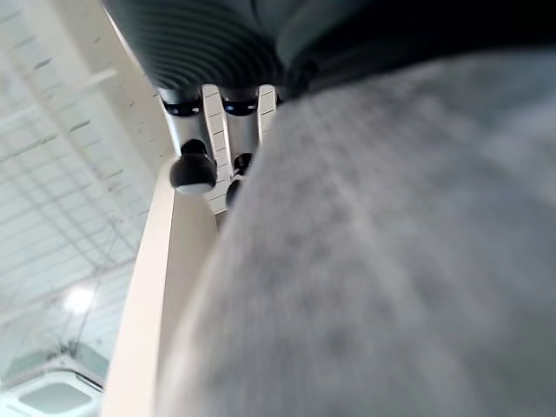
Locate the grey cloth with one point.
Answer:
(391, 261)

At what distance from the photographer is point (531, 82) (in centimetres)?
4.1

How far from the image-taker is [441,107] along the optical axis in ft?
0.16

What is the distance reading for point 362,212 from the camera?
50 millimetres

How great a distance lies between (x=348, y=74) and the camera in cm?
5.4

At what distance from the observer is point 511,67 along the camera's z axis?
4.3 centimetres

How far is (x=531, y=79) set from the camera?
1.63 inches

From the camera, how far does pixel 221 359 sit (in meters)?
0.05

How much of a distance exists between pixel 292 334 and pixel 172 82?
0.07 metres

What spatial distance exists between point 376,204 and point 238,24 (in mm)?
43

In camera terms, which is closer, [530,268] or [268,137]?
[530,268]

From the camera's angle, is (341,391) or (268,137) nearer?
(341,391)

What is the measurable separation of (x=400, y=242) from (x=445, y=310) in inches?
0.47

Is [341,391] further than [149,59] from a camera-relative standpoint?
No

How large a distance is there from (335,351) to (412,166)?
0.112ft

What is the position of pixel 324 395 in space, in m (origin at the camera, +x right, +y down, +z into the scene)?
(0.006, 0.025, 0.040)

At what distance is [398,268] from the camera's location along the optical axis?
0.04 m

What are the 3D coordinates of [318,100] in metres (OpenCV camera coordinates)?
(0.008, -0.028, 0.062)
